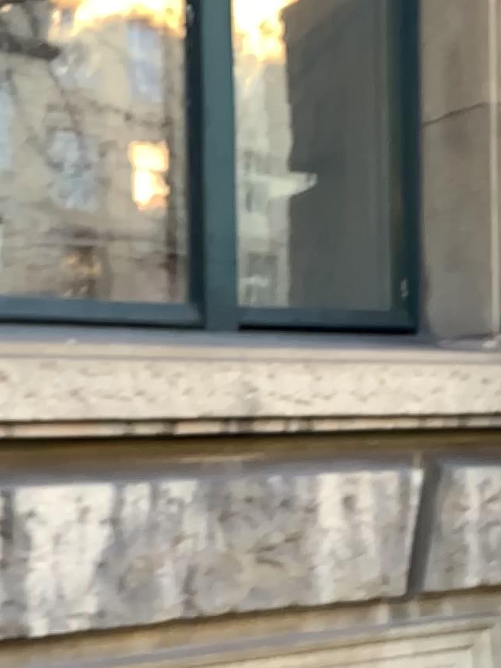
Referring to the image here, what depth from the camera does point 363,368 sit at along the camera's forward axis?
2.29m

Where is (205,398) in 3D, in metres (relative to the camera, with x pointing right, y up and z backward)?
(-0.08, -0.11, -2.16)

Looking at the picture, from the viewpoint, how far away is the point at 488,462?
7.98 ft

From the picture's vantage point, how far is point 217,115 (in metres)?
2.56

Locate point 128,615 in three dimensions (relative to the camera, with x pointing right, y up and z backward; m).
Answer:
(-0.20, -0.47, -2.09)

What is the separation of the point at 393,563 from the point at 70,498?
2.19 feet

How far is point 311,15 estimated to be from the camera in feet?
12.0

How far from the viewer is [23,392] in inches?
77.8

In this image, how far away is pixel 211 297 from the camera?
2569 millimetres

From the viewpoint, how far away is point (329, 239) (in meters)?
3.64

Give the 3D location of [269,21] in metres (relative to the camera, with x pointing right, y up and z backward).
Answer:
(0.06, 0.91, -3.74)

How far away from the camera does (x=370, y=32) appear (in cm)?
355

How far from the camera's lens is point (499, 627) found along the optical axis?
2.50 meters
